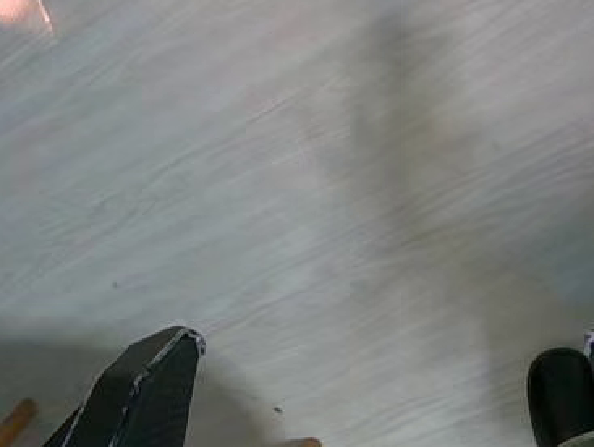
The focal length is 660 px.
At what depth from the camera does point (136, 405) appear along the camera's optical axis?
3.15 inches

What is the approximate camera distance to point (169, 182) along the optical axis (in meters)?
0.79

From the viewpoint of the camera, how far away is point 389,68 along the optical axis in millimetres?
695

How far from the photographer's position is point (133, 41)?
79.3 centimetres

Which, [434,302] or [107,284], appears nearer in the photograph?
[434,302]

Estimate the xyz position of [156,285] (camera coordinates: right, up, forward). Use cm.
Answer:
(-16.8, -7.5, 80.6)

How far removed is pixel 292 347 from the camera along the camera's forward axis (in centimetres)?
74.3

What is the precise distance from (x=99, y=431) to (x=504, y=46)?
65.5 cm

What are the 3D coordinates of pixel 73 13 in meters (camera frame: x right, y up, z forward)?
(-0.264, 0.249, 0.827)

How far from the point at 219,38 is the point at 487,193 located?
1.136 feet

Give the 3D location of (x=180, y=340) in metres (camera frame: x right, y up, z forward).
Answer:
(-0.018, -0.019, 0.105)

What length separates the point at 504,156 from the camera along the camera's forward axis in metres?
0.66

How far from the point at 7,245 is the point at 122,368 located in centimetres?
87.4

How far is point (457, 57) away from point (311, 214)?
22.4 cm

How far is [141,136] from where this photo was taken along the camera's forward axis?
80.4cm

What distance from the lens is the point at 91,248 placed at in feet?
2.76

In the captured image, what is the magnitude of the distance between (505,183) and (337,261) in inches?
7.73

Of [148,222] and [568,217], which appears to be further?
[148,222]

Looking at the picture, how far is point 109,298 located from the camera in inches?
32.84

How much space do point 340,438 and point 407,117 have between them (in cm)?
35.9

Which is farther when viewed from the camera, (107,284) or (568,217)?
(107,284)
